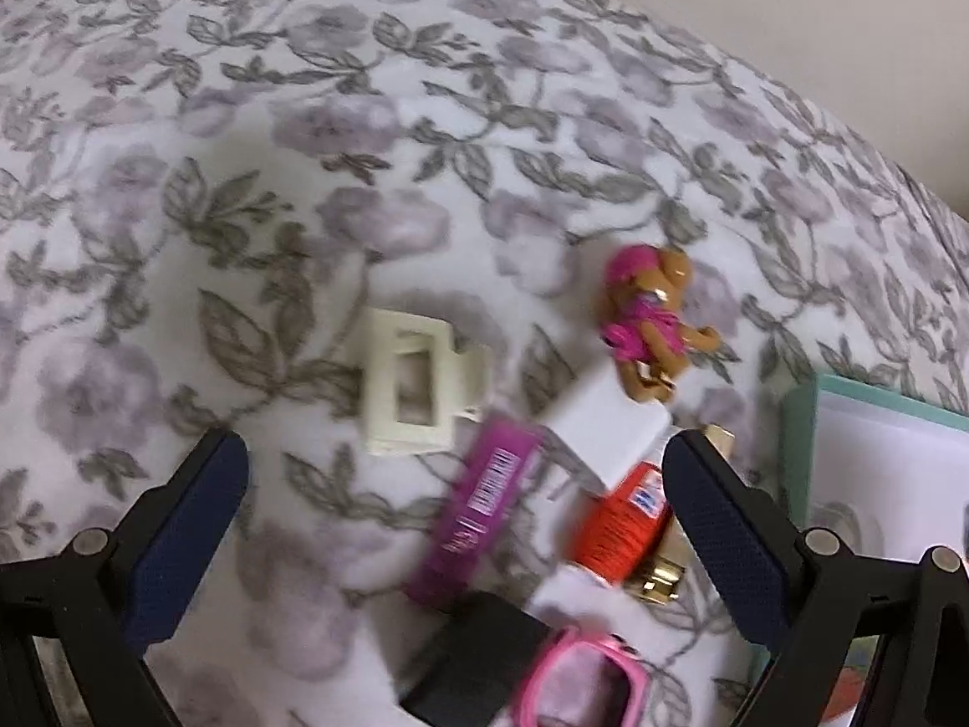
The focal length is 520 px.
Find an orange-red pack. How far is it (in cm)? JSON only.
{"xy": [622, 527], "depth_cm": 17.6}
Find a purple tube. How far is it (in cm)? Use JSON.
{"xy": [477, 510], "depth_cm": 18.2}
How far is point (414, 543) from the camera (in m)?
0.18
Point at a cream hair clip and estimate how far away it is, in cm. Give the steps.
Position in the image: (415, 391)
Endpoints: (420, 453), (428, 317)
Span in the image = sqrt((428 - 420)**2 + (453 - 317)**2) = 136 px
Real span ~ 5.3 cm
Depth = focal length * real span / span in the image = 520 * 5.3 / 136 = 20.3 cm
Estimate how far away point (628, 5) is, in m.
0.41
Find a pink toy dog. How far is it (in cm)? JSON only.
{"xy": [647, 322], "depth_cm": 19.2}
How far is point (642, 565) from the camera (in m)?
0.17
